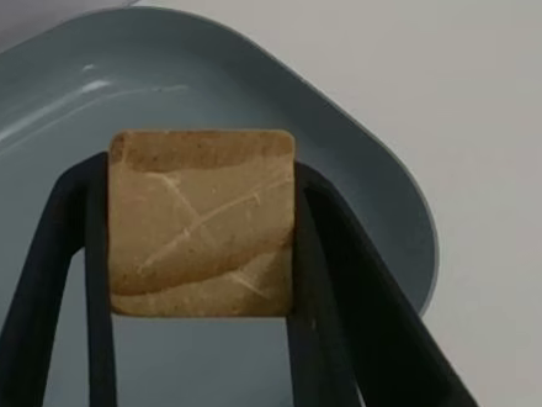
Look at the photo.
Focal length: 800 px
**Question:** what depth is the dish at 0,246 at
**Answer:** 8.3 in.

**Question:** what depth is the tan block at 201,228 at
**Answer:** 4.3 in.

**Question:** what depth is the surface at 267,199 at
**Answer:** 4.4 in.

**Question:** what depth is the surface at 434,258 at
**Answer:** 8.5 in.

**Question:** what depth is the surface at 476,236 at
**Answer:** 10.0 in.

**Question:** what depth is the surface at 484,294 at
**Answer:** 9.5 in.

